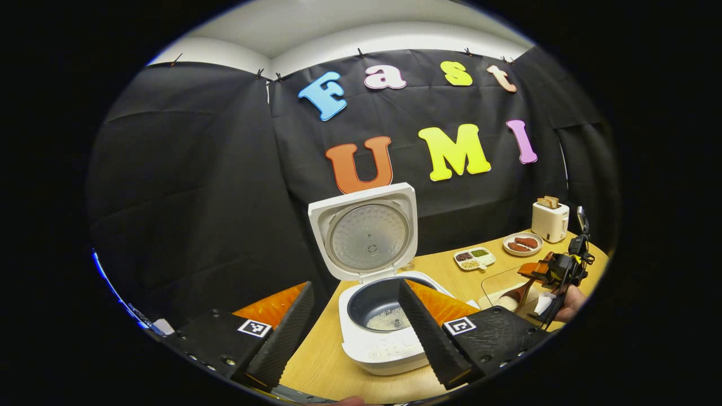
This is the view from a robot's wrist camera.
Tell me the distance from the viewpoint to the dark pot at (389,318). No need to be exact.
333 millimeters.
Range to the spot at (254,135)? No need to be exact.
674 millimeters.
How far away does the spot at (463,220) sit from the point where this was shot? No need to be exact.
731 millimeters.
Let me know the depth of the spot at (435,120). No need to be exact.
695 millimeters.
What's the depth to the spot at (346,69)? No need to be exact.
721 millimeters.
